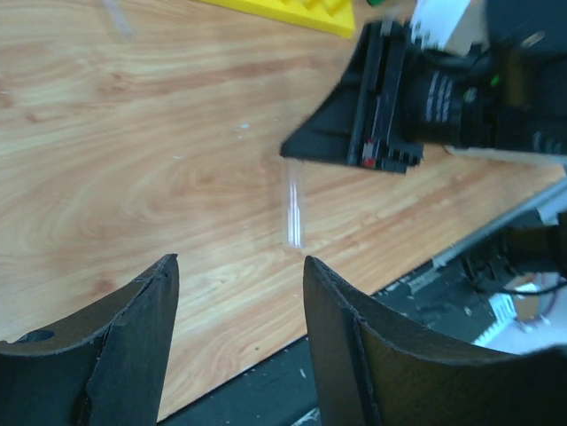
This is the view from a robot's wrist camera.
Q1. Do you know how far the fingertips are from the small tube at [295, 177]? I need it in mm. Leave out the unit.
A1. 259

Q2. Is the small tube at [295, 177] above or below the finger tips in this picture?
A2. above

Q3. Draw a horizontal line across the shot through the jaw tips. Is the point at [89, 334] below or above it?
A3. below

